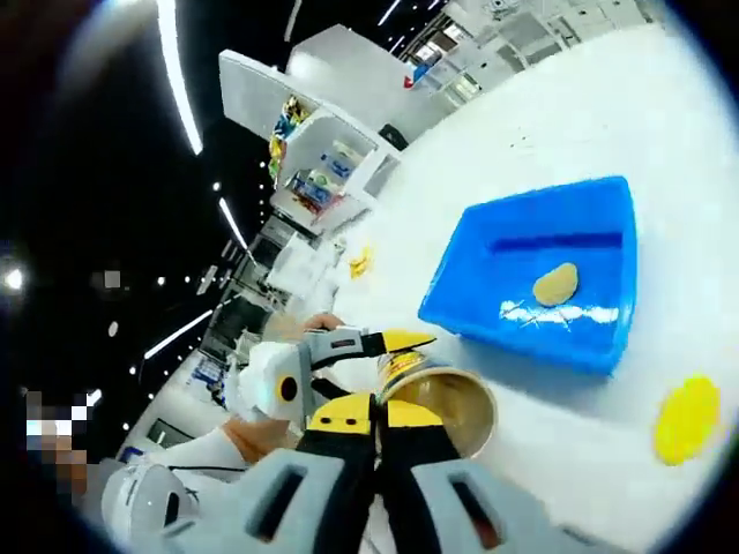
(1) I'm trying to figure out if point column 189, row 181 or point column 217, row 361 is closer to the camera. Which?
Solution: point column 189, row 181
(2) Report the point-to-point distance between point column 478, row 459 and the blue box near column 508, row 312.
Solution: roughly 17.4 cm
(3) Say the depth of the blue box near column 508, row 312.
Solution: roughly 26.2 cm
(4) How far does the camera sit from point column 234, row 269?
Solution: roughly 608.7 cm
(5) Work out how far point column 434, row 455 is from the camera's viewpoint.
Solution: roughly 6.0 cm
